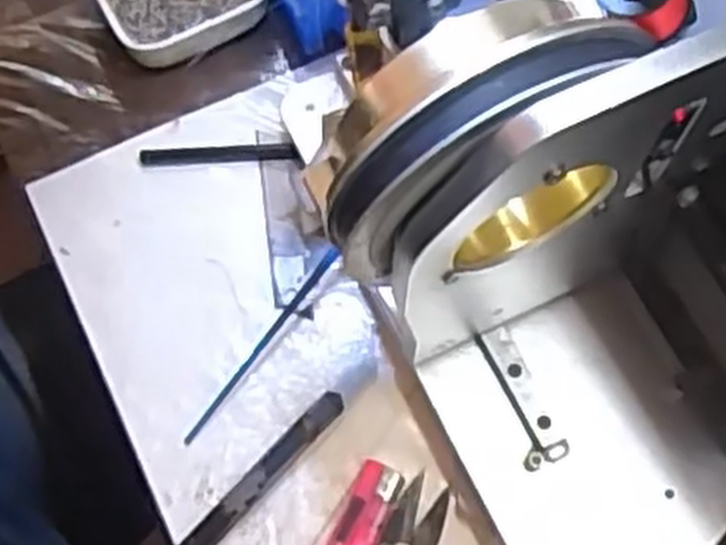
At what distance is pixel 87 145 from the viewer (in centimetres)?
49.8

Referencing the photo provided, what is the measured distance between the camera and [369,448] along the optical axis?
44.6cm

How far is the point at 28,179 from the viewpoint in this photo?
0.497m

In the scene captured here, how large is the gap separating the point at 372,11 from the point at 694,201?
14.5 cm

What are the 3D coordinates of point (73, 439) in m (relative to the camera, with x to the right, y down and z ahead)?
(-0.174, 0.100, 0.600)

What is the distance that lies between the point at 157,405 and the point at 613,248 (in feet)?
0.707

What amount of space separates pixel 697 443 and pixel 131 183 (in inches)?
11.58

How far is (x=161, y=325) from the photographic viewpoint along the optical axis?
1.532ft

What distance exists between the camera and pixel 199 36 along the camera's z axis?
1.624 ft

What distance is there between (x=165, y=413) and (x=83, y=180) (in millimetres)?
128

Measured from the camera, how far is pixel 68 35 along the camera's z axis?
1.729 ft

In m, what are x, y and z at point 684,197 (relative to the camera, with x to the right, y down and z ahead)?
(0.116, -0.027, 0.353)

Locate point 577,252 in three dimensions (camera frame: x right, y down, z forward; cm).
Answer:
(9.1, -0.9, 41.8)

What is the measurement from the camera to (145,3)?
20.13 inches

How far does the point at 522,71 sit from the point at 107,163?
0.928 ft

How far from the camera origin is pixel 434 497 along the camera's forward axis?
0.437 meters

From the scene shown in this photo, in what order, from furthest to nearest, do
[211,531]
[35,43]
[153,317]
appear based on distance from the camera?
[35,43] → [153,317] → [211,531]

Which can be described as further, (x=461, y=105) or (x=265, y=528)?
(x=265, y=528)

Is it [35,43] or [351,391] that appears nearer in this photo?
[351,391]

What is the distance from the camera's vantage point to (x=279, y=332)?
1.521 feet

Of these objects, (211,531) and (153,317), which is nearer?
(211,531)

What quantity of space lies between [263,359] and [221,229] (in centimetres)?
7.1

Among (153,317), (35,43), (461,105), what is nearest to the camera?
(461,105)
